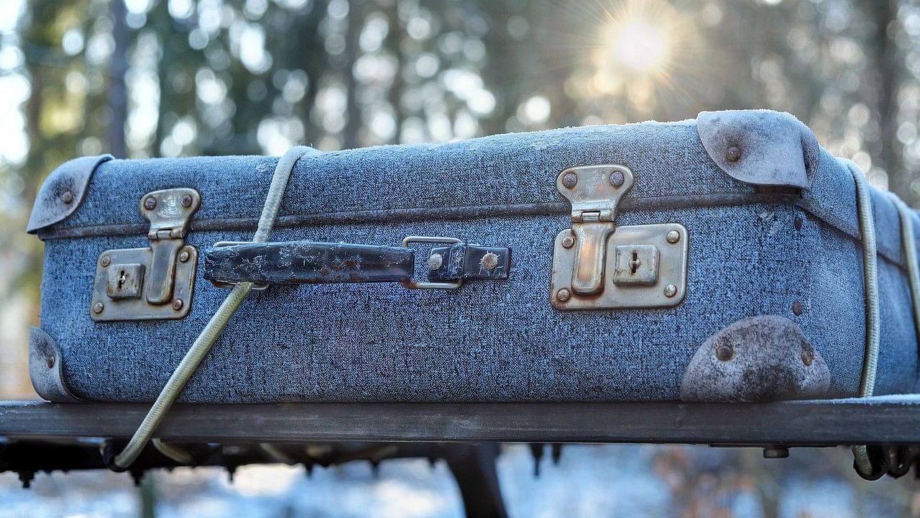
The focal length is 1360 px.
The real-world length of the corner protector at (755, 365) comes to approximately 7 centimetres.
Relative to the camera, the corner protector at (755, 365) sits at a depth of 70 centimetres.
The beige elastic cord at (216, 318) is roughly 1 centimetre across.
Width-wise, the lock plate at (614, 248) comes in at 8 centimetres.
